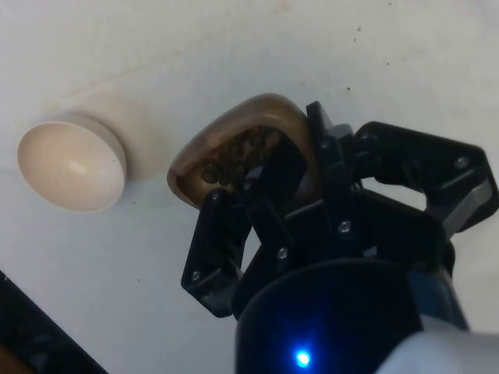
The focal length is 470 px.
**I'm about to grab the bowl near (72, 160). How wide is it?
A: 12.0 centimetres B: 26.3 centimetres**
A

